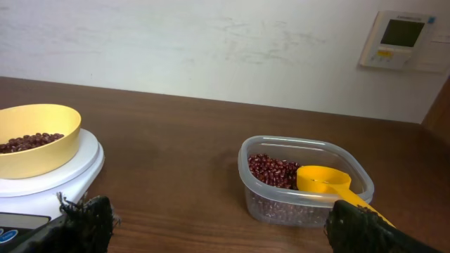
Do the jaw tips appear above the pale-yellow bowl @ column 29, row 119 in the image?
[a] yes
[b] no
b
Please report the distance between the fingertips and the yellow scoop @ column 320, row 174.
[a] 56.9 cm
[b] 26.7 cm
b
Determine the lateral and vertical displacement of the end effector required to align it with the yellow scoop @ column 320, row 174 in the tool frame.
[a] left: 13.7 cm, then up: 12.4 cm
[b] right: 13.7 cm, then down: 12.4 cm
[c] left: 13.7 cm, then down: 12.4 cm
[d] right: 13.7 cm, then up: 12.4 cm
b
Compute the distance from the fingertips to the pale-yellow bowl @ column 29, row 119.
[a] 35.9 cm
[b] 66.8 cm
a
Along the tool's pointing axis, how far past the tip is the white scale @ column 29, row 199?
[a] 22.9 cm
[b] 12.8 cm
b
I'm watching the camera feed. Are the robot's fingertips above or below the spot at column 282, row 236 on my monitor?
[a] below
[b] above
b
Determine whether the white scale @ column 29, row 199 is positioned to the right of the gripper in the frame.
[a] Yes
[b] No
b
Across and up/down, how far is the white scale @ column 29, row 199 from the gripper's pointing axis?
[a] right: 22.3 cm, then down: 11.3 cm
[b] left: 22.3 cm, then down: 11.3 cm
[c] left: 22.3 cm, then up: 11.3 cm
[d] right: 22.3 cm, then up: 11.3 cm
b
